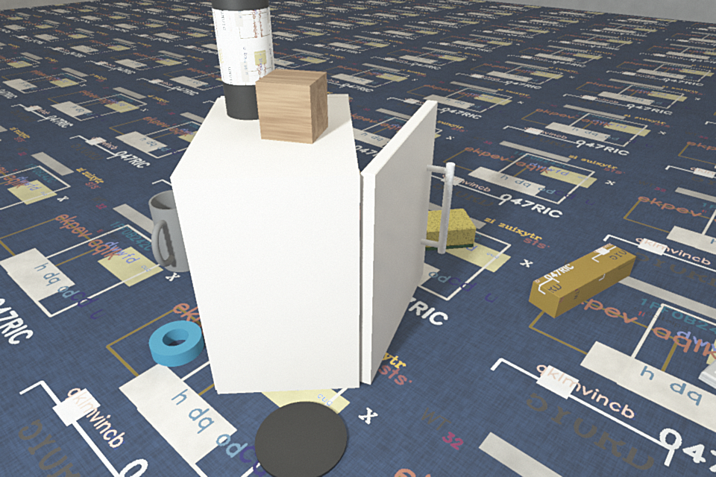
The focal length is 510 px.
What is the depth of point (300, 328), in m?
0.546
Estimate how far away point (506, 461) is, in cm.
51.8
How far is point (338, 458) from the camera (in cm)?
51.6
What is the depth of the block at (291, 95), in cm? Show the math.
Physical size ~ 7.4 cm
Edges: (291, 70), (291, 141)
Apparent size = 141 - 70 = 71 px
Depth = focal length * physical size / apparent size = 510 * 7.4 / 71 = 53.2 cm
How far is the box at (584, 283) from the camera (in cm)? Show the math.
Physical size ~ 5.7 cm
Edges: (573, 261), (591, 297)
Apparent size = sqrt((591 - 573)**2 + (297 - 261)**2) = 40 px
Depth = focal length * physical size / apparent size = 510 * 5.7 / 40 = 72.7 cm
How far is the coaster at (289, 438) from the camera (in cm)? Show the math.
Physical size ~ 9.6 cm
Edges: (255, 438), (346, 438)
Apparent size = 346 - 255 = 91 px
Depth = focal length * physical size / apparent size = 510 * 9.6 / 91 = 53.8 cm
